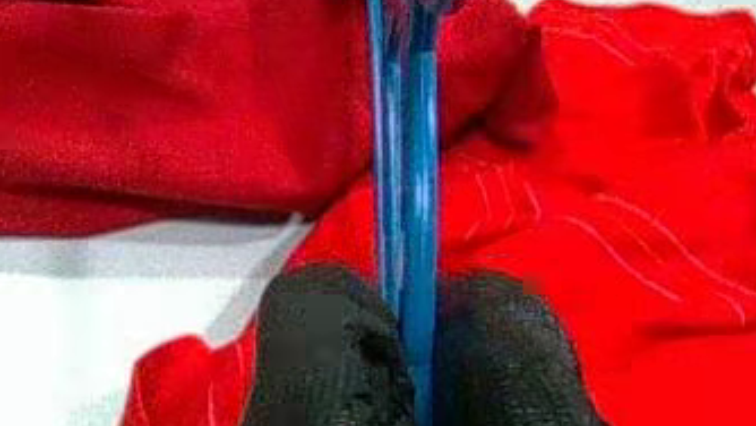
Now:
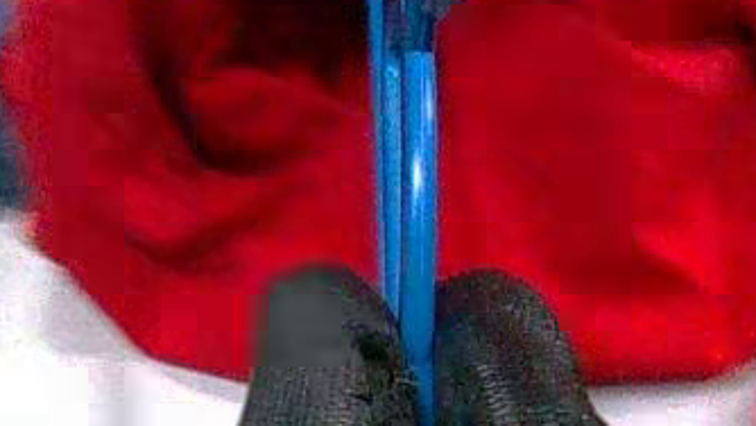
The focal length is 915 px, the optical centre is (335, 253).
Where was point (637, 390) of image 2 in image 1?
[194, 235]
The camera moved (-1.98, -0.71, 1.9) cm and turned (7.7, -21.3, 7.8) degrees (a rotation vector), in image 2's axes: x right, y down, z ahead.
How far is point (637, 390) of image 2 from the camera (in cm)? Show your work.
Same point in image 1: (194, 235)
Lens distortion: small
Corrected for the turn = (194, 235) rotated by (-7.7, 21.3, -7.8) degrees = (546, 356)
Shift in x = 546 - 637 = -91 px
Pixels from centre = 546 - 335 = 211 px
Depth = (focal length · move right - pixels from centre · move ahead) / shift = (915 · (-1.98) - 211 · 1.9) / (-91) = (-1811.7 - 400.9) / (-91) = -2212.6 / (-91) = 24.3 cm
